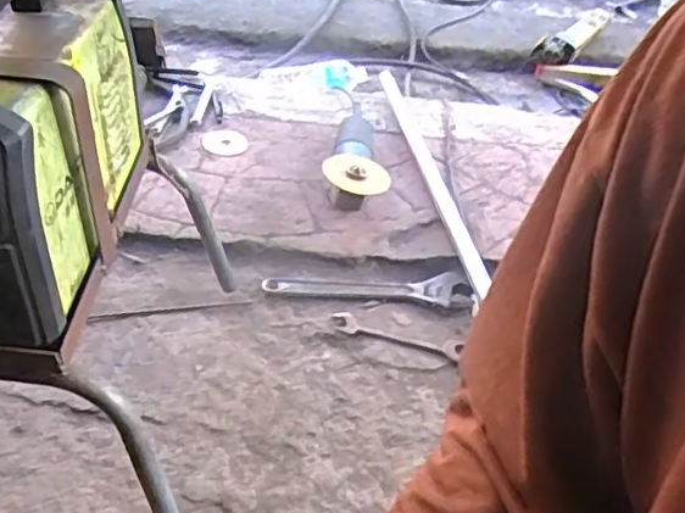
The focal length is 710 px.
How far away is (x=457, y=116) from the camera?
4.522 ft

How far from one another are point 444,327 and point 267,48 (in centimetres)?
107.1

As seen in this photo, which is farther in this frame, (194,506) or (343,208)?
(343,208)

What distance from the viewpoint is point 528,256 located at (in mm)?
354

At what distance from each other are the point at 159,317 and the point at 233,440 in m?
0.203

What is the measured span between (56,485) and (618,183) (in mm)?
638

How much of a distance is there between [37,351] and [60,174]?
13.7 cm

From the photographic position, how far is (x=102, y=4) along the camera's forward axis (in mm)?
574

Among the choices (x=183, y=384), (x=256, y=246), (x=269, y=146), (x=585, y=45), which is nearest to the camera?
(x=183, y=384)

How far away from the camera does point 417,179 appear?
46.99 inches

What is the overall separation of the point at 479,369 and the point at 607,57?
1.769 metres

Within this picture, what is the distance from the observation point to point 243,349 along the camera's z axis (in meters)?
0.881

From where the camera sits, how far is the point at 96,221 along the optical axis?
1.953ft

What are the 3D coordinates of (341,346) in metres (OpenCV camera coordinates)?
(-0.004, 0.113, 0.907)

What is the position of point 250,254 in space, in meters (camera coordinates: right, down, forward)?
(-0.132, -0.004, 0.997)

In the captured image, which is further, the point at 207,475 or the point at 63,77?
the point at 207,475

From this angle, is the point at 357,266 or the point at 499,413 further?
the point at 357,266

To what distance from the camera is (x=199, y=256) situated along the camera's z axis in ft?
3.252

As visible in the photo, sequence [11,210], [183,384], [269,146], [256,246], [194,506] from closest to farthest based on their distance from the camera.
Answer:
[11,210] < [194,506] < [183,384] < [256,246] < [269,146]

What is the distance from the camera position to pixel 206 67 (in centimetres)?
169.3

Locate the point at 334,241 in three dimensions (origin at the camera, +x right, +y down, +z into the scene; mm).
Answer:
(-14, -22, 1040)

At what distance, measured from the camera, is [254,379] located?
848mm

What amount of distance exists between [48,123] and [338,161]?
612mm
